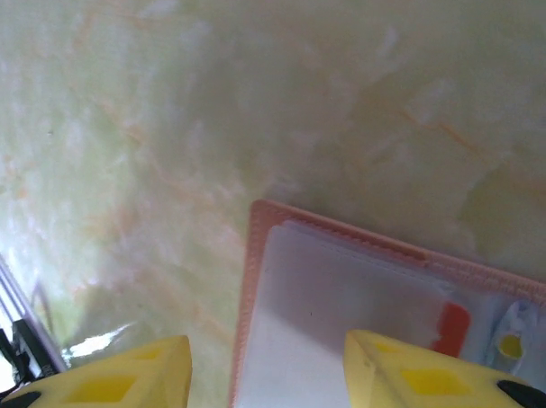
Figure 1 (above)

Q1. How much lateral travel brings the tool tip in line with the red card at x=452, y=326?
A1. Probably 4.7 cm to the right.

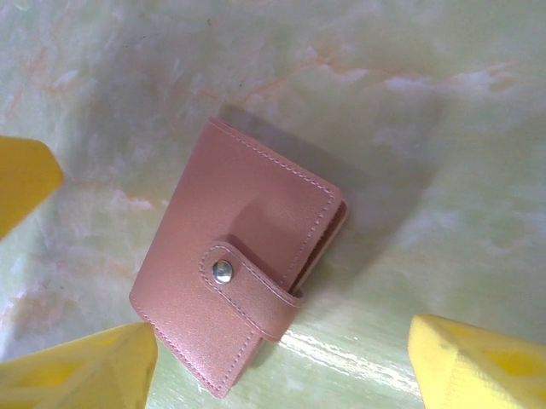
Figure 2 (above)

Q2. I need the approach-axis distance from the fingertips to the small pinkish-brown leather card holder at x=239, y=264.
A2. About 4.3 cm, forward only.

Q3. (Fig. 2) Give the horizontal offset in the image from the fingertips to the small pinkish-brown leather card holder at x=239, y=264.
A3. Something like 1.6 cm to the left.

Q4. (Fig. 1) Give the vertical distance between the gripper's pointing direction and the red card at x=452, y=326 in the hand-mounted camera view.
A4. Looks like 0.9 cm up.

